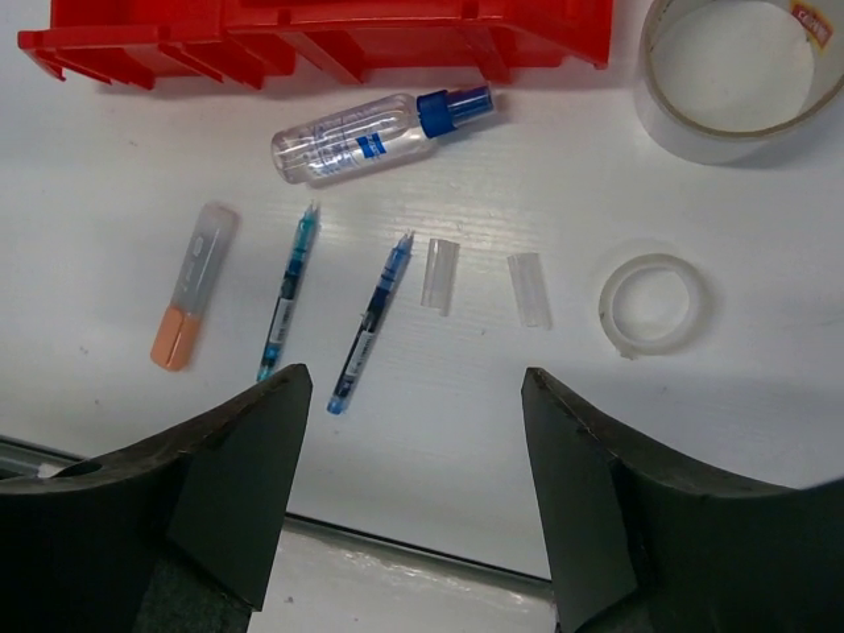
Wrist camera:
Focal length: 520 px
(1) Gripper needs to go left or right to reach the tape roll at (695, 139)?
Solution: right
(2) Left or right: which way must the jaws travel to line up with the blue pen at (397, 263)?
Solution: left
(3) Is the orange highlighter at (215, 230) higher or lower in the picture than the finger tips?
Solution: Higher.
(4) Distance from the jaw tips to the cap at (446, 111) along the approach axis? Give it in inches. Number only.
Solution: 6.9
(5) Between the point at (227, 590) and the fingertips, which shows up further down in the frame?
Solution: The point at (227, 590).
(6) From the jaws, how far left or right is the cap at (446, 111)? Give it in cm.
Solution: 1.1 to the right
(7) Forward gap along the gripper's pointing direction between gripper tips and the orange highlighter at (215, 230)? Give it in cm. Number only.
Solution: 17.9
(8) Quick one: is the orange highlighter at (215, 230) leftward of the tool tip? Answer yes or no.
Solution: Yes.
